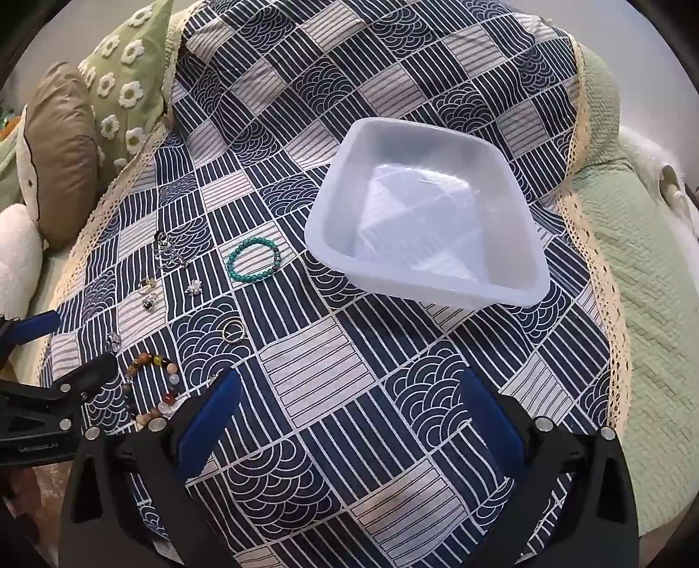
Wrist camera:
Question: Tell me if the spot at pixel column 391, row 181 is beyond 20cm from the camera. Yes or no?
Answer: yes

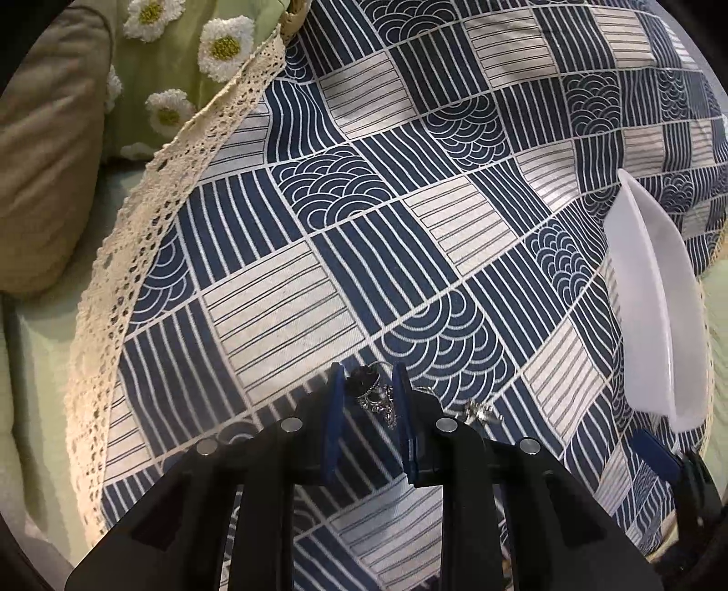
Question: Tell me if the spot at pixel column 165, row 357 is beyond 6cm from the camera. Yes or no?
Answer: yes

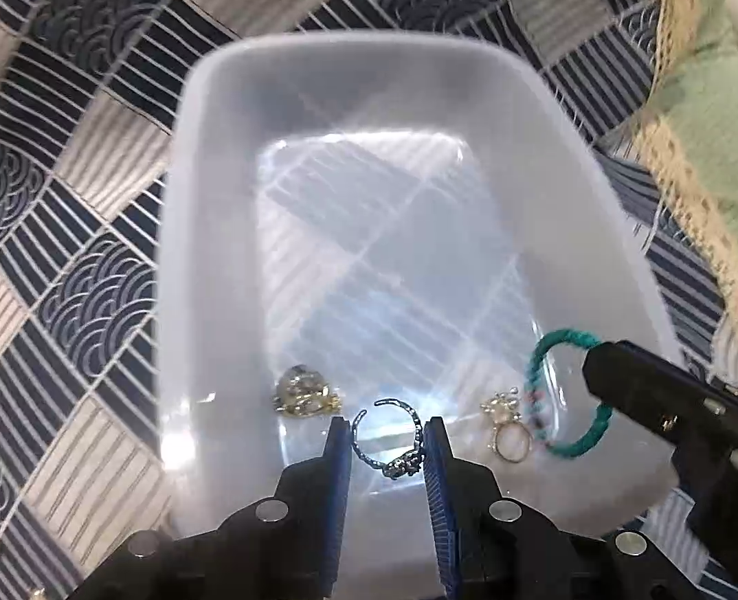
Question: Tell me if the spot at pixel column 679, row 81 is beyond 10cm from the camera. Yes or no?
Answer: yes

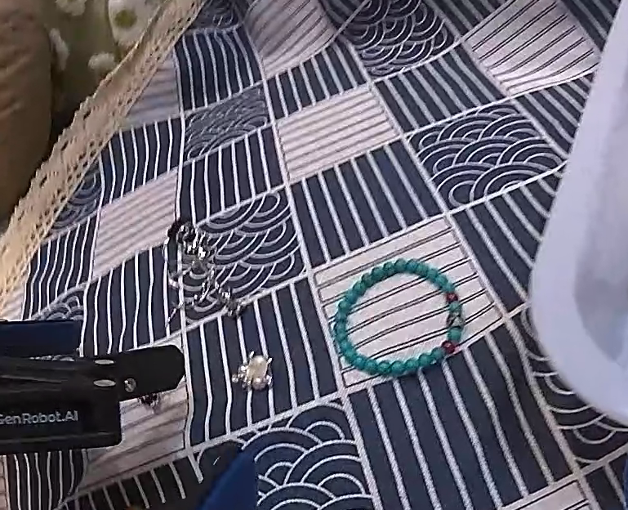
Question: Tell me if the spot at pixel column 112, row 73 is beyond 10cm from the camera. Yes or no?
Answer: yes

